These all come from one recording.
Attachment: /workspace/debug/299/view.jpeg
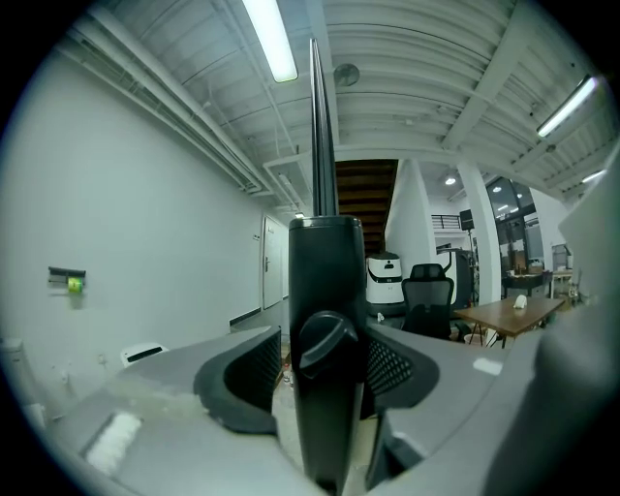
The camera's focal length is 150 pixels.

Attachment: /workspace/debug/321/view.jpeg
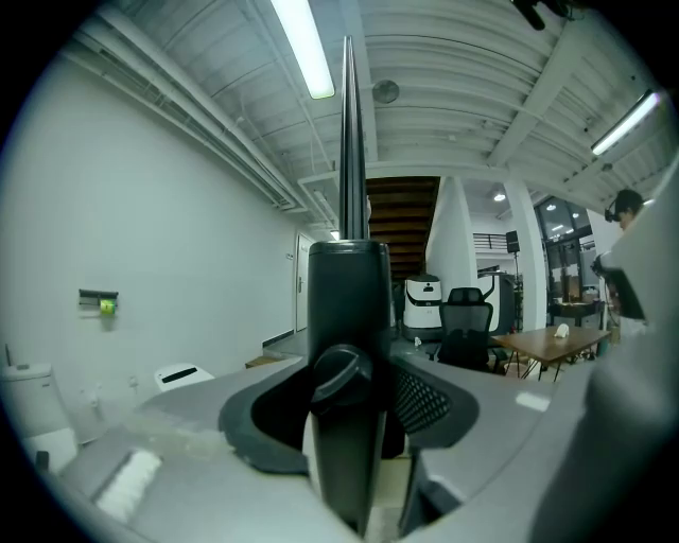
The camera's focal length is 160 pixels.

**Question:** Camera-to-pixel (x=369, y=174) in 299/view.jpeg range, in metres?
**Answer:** 2.20 m

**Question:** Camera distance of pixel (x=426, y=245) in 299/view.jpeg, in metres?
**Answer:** 1.59 m

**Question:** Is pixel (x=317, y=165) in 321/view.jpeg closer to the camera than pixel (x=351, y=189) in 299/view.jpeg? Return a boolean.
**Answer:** true

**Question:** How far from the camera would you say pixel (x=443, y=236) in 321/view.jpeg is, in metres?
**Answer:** 2.32 m

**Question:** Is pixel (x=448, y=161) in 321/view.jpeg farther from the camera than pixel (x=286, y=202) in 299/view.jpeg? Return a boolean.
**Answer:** false

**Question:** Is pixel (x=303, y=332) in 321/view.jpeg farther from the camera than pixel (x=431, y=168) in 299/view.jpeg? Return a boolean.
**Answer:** false

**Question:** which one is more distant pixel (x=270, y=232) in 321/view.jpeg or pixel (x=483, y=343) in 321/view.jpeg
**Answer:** pixel (x=270, y=232) in 321/view.jpeg

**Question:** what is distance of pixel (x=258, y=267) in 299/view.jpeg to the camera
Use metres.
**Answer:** 2.80 m

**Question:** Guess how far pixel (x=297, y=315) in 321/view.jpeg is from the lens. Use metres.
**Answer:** 3.06 m

